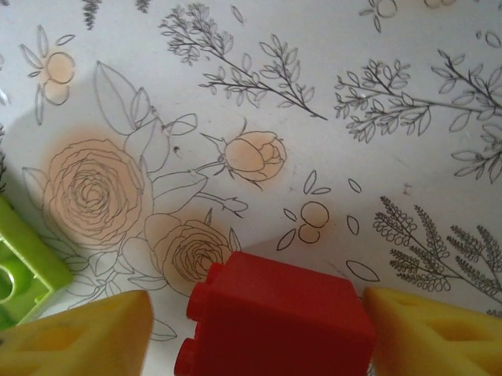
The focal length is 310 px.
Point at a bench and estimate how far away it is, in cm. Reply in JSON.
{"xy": [329, 102], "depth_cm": 9.2}
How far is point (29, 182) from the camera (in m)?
0.107
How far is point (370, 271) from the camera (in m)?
0.094
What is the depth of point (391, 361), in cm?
7.5
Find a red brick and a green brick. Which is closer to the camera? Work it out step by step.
Red brick: at (274, 309), depth ≈ 6.8 cm
Green brick: at (20, 266), depth ≈ 9.9 cm
Compare the depths: 6.8 < 9.9
Closer: red brick
